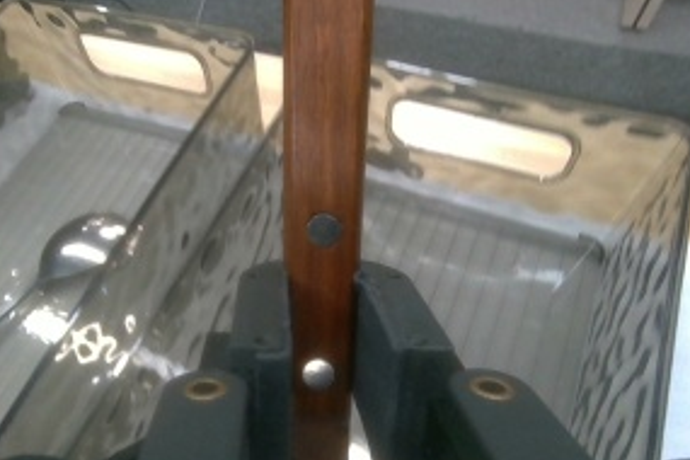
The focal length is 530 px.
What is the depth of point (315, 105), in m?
0.08
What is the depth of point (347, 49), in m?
0.08
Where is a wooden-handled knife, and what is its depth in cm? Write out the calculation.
Location: (323, 161)
Edge pixels: (288, 268), (358, 268)
Span in the image = 358 - 288 = 70 px
Actual span ≈ 1.1 cm
Distance from the camera = focal length × actual span / span in the image = 530 × 1.1 / 70 = 8.3 cm
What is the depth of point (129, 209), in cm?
30.1
